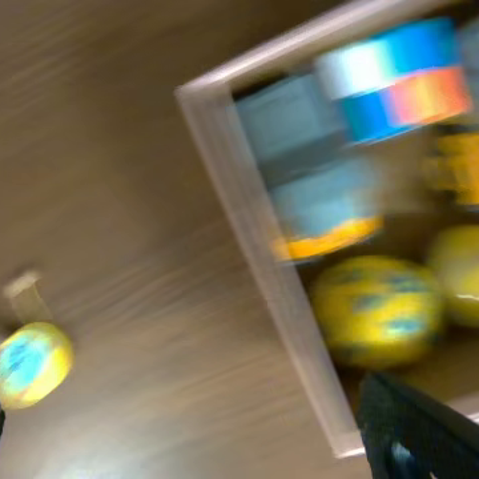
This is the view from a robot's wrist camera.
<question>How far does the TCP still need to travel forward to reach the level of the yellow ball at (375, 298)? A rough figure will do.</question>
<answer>0.12 meters</answer>
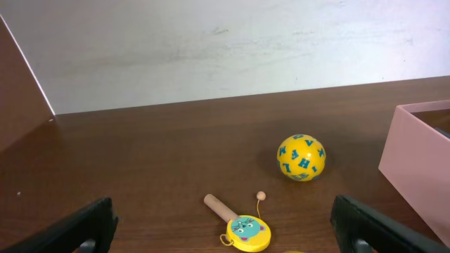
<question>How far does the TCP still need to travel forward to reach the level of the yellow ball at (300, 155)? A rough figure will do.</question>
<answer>0.18 meters</answer>
